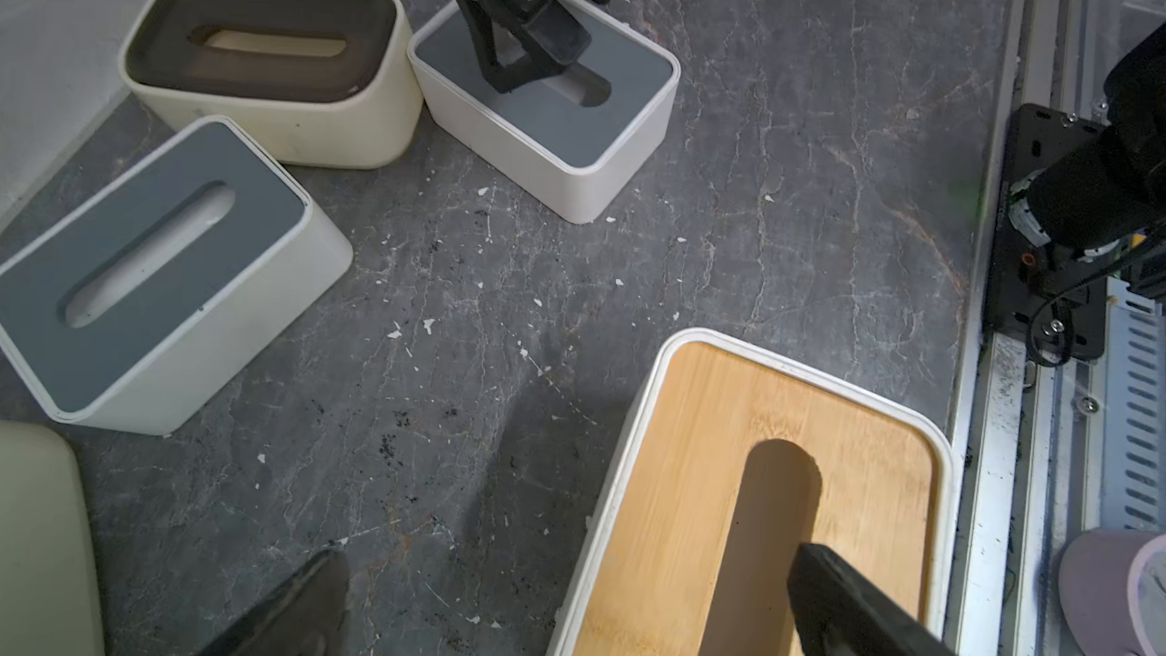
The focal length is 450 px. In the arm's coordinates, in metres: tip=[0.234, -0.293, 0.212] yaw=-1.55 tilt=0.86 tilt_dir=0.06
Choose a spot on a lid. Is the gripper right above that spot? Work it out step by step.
Lid: pixel (272, 37)
Spot straight below the gripper: (579, 557)
Gap right in the picture: about -0.229 m
Gap up in the picture: about 0.327 m
Picture right, in the arm's axes = (cos(yaw), sin(yaw)) = (cos(-1.55), sin(-1.55)) = (0.021, -1.000)
Picture up, in the arm's axes = (-sin(yaw), cos(yaw)) = (1.000, 0.021)
Move = gap right * picture right + gap up * picture up = -0.229 * (0.021, -1.000) + 0.327 * (1.000, 0.021) = (0.322, 0.236) m
Target = tip + move = (0.234, -0.293) + (0.322, 0.236) = (0.556, -0.057) m
Distance to move = sqrt(0.322^2 + 0.236^2) = 0.399 m
Lined up (within 0.02 m)? 0.399 >= 0.02, so no
